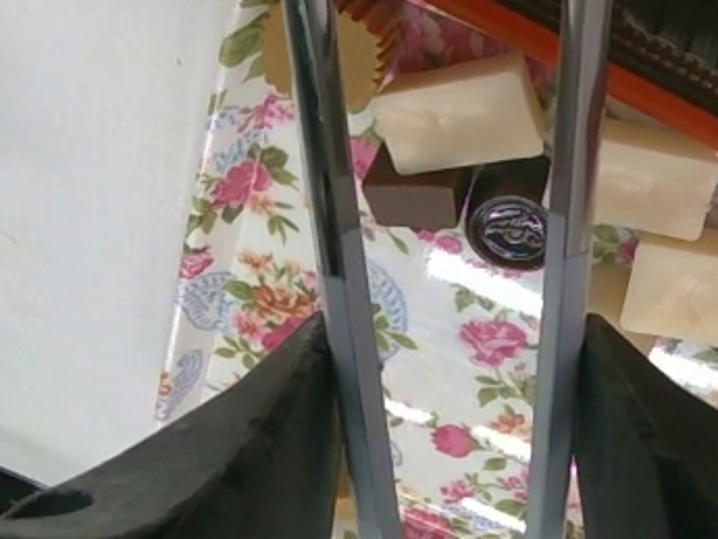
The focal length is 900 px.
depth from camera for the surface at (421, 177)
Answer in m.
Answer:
0.211 metres
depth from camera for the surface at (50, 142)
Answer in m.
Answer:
0.273 metres
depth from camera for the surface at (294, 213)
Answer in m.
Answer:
0.254 metres
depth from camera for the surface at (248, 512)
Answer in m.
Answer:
0.077 metres
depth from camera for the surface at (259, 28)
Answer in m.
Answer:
0.206 metres
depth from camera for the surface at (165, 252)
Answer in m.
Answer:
0.288 metres
